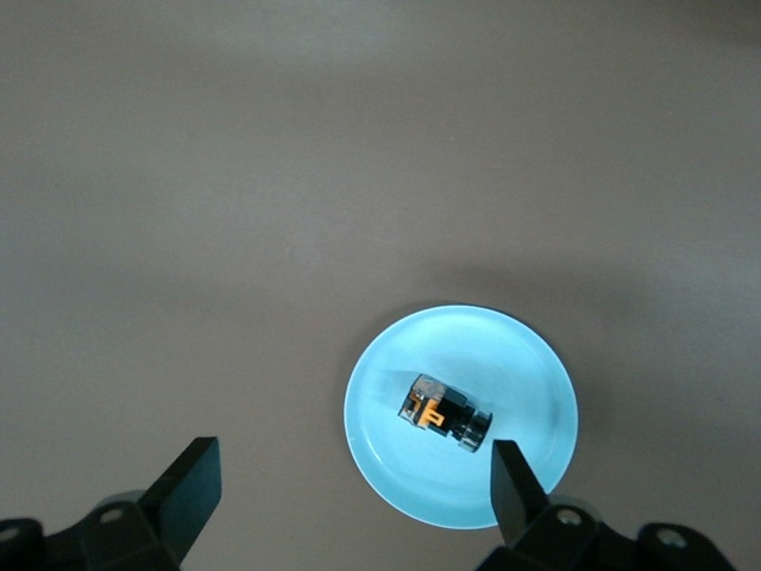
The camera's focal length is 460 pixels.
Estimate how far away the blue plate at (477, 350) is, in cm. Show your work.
Actual size ≈ 18.5 cm
Edge pixels: (363, 473), (556, 356)
Size in pixels = √((556 - 363)² + (473 - 356)²) = 226 px
Distance from the camera = focal length · actual size / size in pixels = 460 · 18.5 / 226 = 37.7 cm
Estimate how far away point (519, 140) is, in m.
0.36
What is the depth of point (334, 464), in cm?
40.7
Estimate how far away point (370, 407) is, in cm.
39.4
